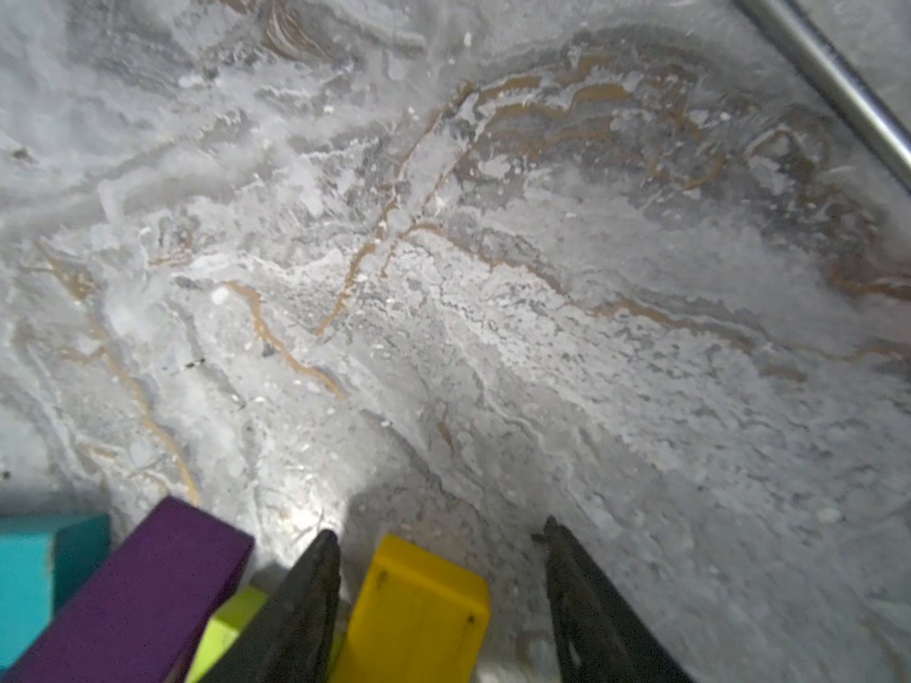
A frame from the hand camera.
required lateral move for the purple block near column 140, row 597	left
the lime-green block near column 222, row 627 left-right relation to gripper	left
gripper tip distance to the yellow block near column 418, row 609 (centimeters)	1.6
